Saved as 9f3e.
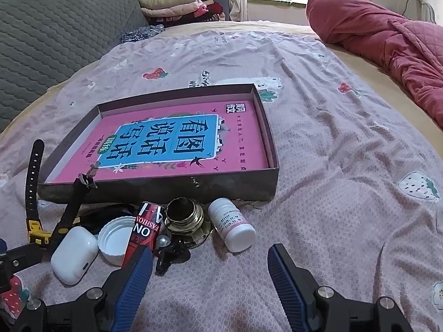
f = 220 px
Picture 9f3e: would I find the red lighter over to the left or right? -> left
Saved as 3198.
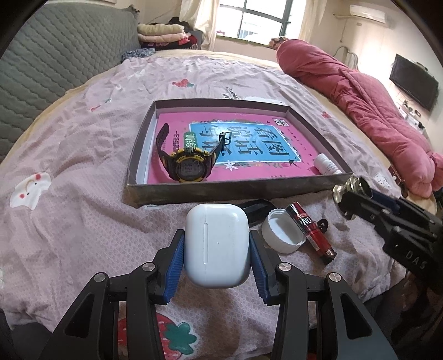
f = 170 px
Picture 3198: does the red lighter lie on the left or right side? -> right
